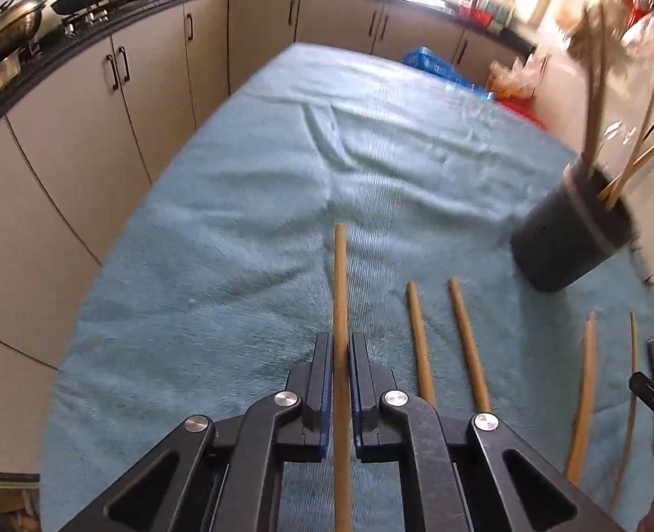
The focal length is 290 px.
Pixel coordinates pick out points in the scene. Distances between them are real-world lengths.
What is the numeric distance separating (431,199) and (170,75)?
112.8 cm

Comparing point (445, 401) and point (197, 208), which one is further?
point (197, 208)

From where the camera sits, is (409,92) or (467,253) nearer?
(467,253)

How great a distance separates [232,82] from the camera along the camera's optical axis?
1300mm

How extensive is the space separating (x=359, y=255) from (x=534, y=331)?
153 millimetres

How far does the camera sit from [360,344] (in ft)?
0.362

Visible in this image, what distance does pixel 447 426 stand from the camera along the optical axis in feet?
0.210

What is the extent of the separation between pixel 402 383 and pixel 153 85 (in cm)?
114.2

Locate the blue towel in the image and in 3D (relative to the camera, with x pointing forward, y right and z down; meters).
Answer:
[248,215], at (0.192, -0.054, -0.034)

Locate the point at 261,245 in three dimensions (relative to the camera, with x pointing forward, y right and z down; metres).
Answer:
(0.182, -0.042, -0.013)

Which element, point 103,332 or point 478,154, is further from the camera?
point 478,154

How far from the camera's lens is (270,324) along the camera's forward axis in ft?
0.518

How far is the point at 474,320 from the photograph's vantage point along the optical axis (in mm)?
179

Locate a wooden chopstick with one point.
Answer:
[340,282]

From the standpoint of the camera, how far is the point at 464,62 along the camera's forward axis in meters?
0.974

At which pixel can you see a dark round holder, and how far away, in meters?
[572, 234], 0.152 meters

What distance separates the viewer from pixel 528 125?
0.391 meters

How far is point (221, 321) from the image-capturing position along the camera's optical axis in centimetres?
15.3

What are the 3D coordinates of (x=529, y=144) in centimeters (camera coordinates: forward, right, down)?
(34.6, 31.5, -19.2)

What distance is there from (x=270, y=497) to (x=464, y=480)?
0.048 meters
